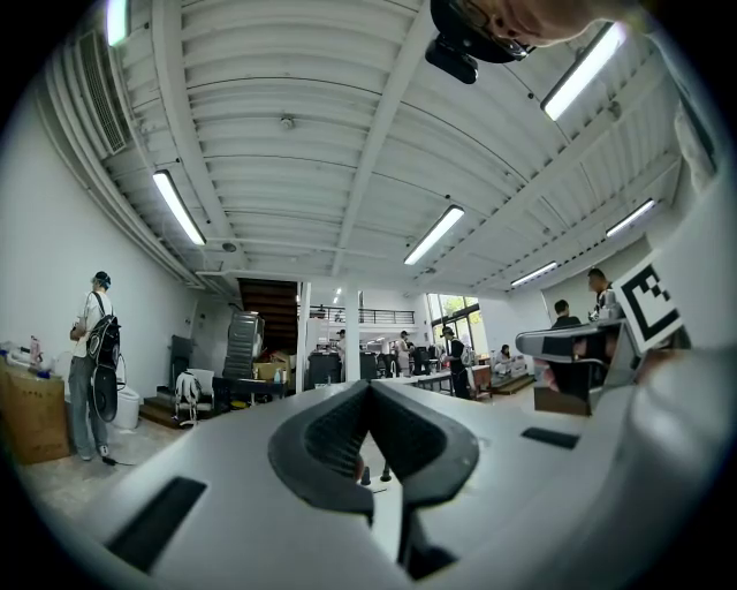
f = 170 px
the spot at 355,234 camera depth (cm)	261
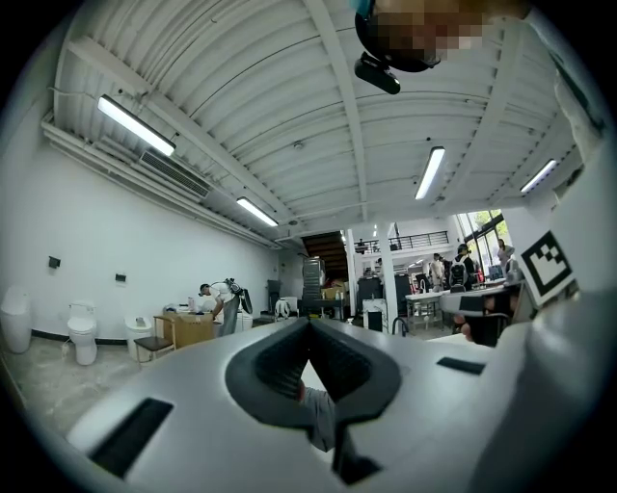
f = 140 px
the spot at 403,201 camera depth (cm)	314
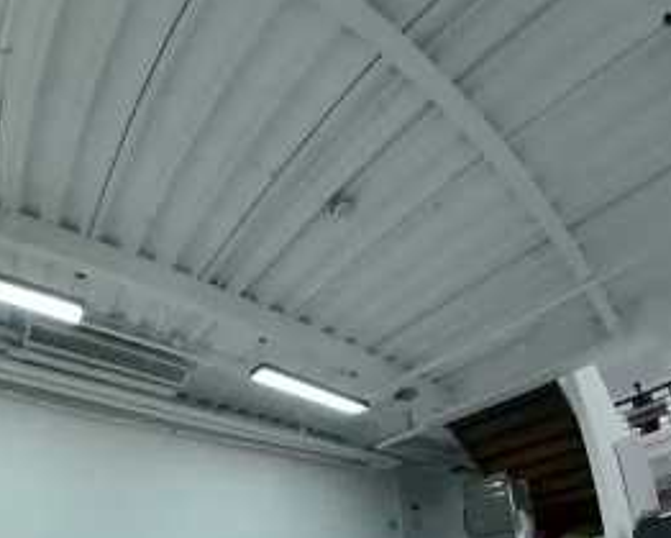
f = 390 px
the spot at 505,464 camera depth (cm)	434
